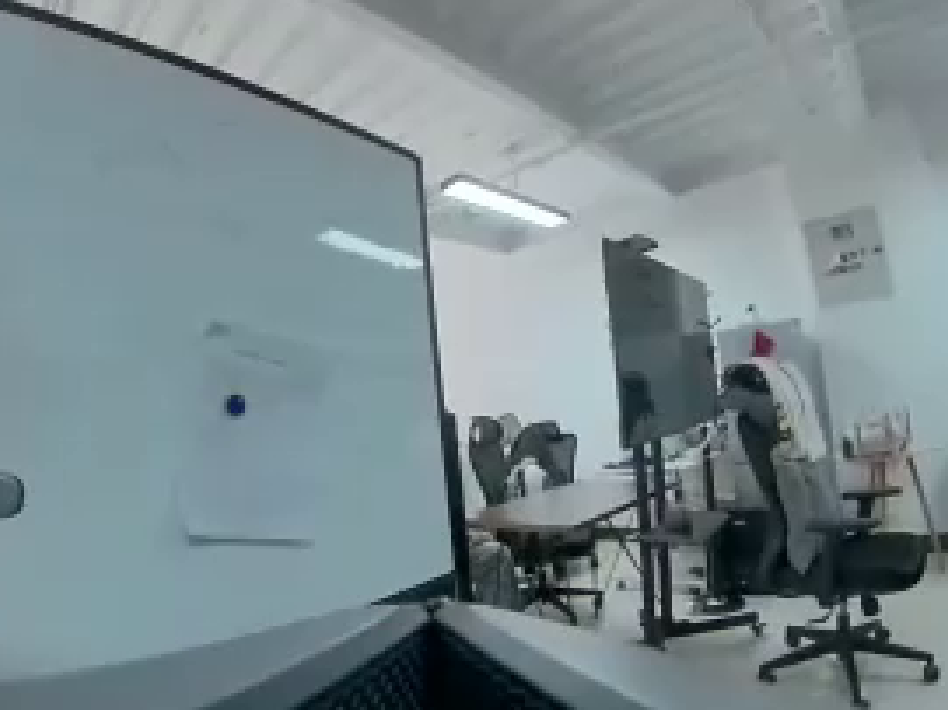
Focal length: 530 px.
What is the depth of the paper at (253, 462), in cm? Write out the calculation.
Real span ≈ 30.4 cm
Edge pixels: (247, 541), (264, 335)
Span in the image = √((264 − 247)² + (541 − 335)²) = 207 px
Depth = focal length × real span / span in the image = 530 × 30.4 / 207 = 77.8 cm
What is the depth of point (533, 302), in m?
4.427
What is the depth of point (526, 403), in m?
4.327
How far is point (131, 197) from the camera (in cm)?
66.2
